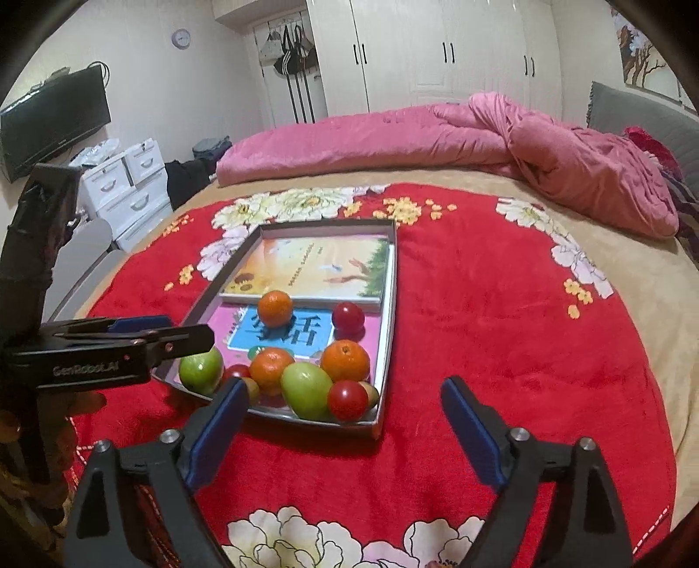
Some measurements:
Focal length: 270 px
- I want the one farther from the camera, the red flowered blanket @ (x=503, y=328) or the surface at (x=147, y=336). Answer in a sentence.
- Given the red flowered blanket @ (x=503, y=328) and the surface at (x=147, y=336), the farther one from the lens is the red flowered blanket @ (x=503, y=328).
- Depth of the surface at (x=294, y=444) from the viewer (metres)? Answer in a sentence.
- The distance between the lens and the surface at (x=294, y=444) is 0.193 m.
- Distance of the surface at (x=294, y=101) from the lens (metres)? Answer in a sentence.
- The picture puts the surface at (x=294, y=101) at a depth of 2.546 m.
